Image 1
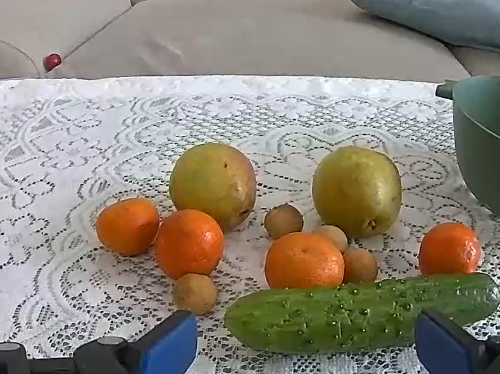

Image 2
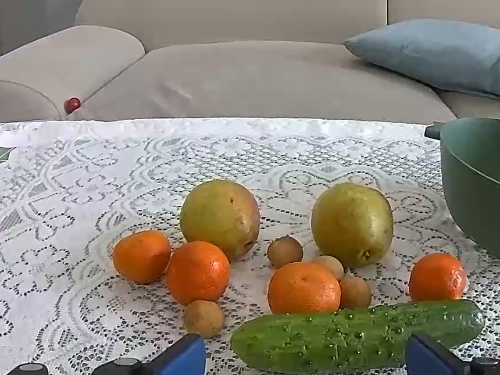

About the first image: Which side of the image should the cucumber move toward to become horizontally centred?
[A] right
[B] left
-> B
